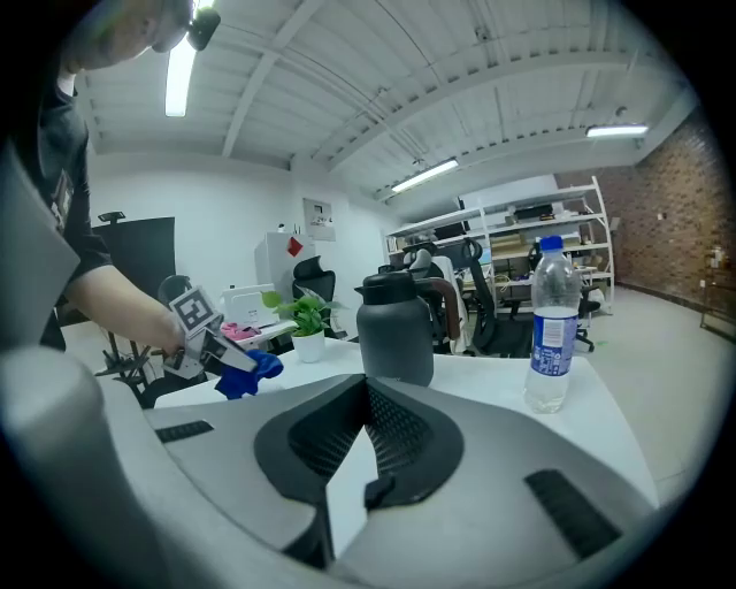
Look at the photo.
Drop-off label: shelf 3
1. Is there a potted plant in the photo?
Yes, there is a green plant in a white pot.
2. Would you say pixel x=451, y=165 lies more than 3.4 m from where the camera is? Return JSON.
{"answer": false}
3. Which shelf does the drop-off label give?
Shelf 3
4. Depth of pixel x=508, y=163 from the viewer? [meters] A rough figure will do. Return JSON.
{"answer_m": 2.2}
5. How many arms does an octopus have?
Eight arms
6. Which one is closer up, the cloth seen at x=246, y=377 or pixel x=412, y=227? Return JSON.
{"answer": "cloth seen at x=246, y=377"}
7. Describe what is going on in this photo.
A person on the left is using a hand-held gripper with a black-and-white marker on it to hold a blue cloth over a white table. A dark jug, a potted plant and a clear plastic bottle stand on the table. Behind them are office chairs, shelves and a brick wall.
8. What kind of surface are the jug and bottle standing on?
They are standing on a white table.
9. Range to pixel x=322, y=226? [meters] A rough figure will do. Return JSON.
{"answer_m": 2.4}
